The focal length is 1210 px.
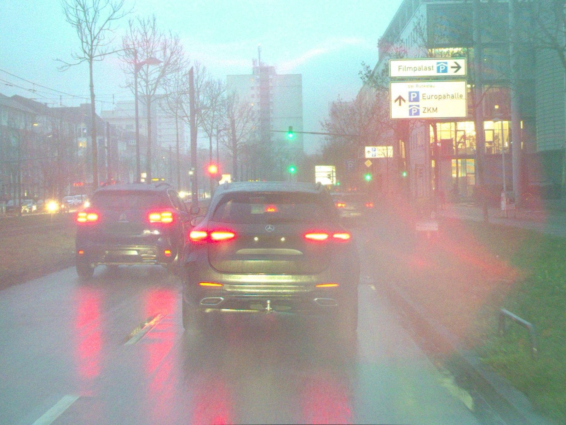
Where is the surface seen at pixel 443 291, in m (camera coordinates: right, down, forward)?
(2.11, 1.03, 15.90)

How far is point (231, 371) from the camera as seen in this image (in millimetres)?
11771

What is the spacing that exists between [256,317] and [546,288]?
5464mm

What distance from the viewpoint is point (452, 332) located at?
38.8 feet

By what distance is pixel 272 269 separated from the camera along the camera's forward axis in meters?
11.8

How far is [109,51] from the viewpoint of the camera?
3708cm

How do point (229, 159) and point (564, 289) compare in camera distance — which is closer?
point (229, 159)

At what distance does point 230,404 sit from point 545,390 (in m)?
4.16

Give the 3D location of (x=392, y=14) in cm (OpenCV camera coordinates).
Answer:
(280, -501, 3093)

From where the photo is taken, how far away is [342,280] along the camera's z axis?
11.8 metres

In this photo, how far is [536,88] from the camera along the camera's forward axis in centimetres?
3073

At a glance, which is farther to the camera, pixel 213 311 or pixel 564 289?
pixel 564 289

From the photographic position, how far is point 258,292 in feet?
38.9

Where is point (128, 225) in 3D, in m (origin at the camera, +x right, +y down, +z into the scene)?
(-2.58, 0.21, 20.30)

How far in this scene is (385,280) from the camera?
11991mm

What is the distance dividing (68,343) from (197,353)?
1.26m

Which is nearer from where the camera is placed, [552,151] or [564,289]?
[564,289]

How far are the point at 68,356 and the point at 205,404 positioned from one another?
60.0 inches

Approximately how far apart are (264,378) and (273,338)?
396 mm

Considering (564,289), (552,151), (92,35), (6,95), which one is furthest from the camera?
(92,35)

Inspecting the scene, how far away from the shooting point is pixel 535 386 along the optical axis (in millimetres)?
8442

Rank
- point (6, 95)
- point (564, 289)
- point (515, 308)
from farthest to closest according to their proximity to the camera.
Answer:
point (6, 95) > point (564, 289) > point (515, 308)

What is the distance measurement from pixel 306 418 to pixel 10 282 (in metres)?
8.60
